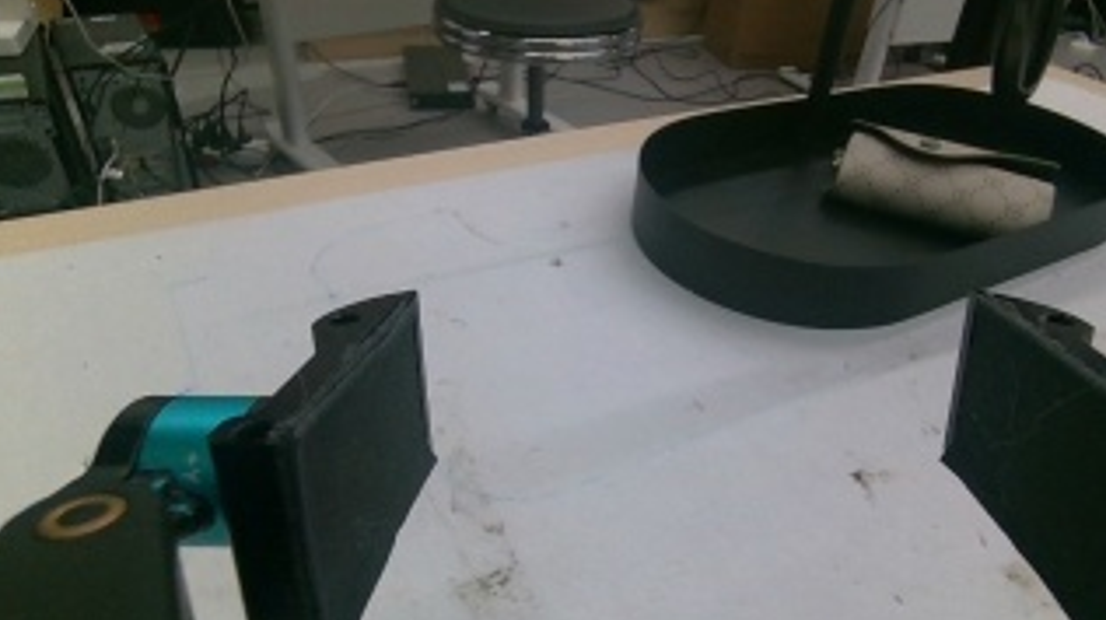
what length is the small pouch at 974,190
Report lengths in centimeters.
10.1 cm

need width of the small pouch at 974,190
Report lengths in centimeters.
4.1 cm

What is the depth value of the small pouch at 974,190 (centimeters)?
36.6 cm

